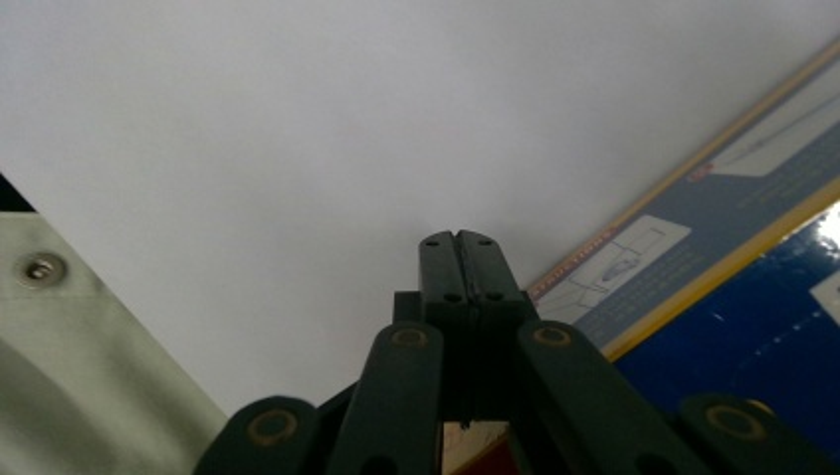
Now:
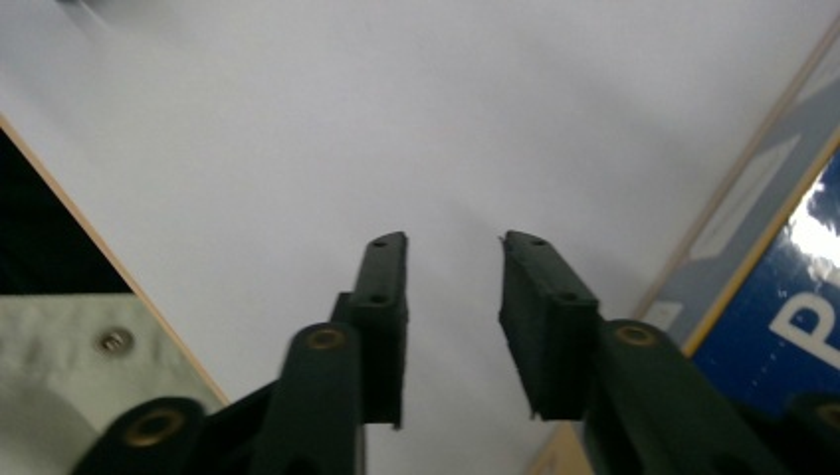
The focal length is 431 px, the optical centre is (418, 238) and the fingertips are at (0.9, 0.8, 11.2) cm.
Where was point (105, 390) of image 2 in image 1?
[40, 326]
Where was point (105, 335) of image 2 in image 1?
[31, 262]
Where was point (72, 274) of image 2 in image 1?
out of view
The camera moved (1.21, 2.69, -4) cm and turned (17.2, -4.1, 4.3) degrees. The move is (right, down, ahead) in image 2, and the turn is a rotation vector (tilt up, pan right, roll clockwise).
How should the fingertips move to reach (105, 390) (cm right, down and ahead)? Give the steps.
Same point in image 1: (40, 326)
Lens distortion: small
Corrected for the turn = (40, 326) rotated by (-17.2, 4.1, -4.3) degrees = (63, 494)
Disparity in y = 494 - 390 = 104 px
Pixels from centre = 494 - 238 = 256 px
Depth = (focal length * move down - pixels from centre * move ahead) / disparity = (431 * 2.69 - 256 * (-4)) / 104 = (1159.39 - (-1024)) / 104 = 2183.39 / 104 = 21.0 cm
Right of the camera ~ -15.4 cm
Down from the camera ~ 7.5 cm
From the fingertips = (right, down, depth) - fingertips = (-15.4, 7.5, 21.0) - (0.9, 0.8, 11.2) = (-16.3, 6.7, 9.8) cm
Between the fingers? no
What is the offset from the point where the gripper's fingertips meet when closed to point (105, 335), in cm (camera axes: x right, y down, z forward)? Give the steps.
Same point in image 1: (31, 262)
Lens distortion: small
Corrected for the turn = (31, 262) rotated by (-17.2, 4.1, -4.3) degrees = (66, 422)
Disparity in y = 422 - 335 = 87 px
Pixels from centre = 422 - 238 = 184 px
Depth = (focal length * move down - pixels from centre * move ahead) / disparity = (431 * 2.69 - 184 * (-4)) / 87 = (1159.39 - (-736)) / 87 = 1895.39 / 87 = 21.8 cm
Right of the camera ~ -16.0 cm
Down from the camera ~ 5.0 cm
From the fingertips = (right, down, depth) - fingertips = (-16.0, 5.0, 21.8) - (0.9, 0.8, 11.2) = (-16.9, 4.2, 10.6) cm
Between the fingers? no
